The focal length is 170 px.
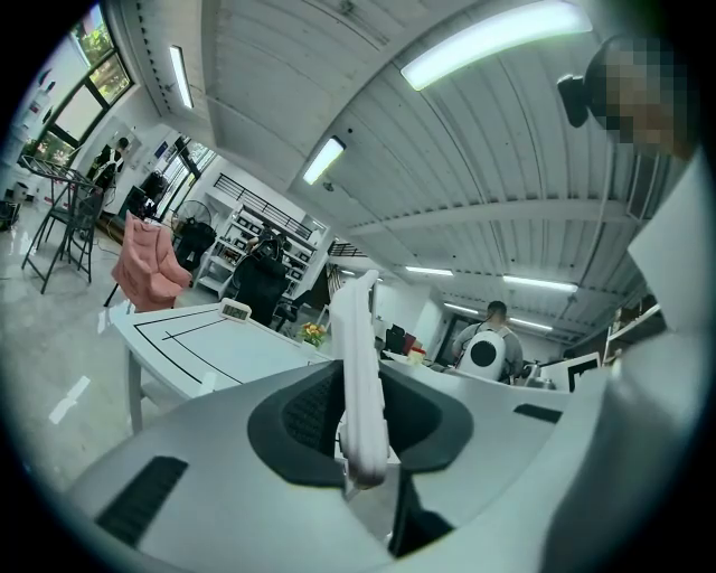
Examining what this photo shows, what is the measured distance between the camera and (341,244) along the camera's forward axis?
579.2cm

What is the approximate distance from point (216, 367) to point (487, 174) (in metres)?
2.50

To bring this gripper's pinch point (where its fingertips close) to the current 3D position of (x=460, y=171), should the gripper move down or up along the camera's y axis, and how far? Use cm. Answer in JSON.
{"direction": "up", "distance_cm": 131.4}

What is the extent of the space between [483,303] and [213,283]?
22.760ft

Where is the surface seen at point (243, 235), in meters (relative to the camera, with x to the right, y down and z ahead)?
(-2.236, -0.924, 2.940)

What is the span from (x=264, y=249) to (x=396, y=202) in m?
2.17

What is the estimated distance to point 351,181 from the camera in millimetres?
2586

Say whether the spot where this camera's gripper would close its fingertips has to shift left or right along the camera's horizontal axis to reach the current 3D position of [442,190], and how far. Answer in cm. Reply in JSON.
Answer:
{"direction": "right", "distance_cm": 114.4}

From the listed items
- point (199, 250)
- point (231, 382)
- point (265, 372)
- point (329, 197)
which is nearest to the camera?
point (231, 382)

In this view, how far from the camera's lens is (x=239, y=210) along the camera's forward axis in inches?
112.44

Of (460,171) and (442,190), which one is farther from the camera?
(442,190)

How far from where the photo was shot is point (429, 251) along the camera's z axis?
358.6 cm

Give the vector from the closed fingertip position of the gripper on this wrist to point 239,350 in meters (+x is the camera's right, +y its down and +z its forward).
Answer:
(-0.395, 0.177, 0.367)

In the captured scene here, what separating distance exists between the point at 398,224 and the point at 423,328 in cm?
333.7

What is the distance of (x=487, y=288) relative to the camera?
12.097 ft

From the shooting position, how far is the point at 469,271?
347.2 cm

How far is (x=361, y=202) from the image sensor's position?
3.02 m

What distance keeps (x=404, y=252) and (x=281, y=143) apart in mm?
3540

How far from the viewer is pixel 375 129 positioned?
1501 mm

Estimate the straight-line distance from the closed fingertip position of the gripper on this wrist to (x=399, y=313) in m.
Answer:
5.24

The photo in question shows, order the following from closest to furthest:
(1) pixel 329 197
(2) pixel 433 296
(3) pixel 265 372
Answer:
(3) pixel 265 372 → (1) pixel 329 197 → (2) pixel 433 296

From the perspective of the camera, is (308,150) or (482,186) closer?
(482,186)

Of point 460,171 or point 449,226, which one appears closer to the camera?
point 460,171

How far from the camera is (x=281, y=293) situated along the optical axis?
1.80 metres

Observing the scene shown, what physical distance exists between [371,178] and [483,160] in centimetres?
154.0

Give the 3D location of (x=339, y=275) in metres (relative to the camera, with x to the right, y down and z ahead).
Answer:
(-0.573, -0.216, 5.896)

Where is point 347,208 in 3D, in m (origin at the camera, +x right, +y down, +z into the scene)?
(-0.182, -1.583, 3.469)
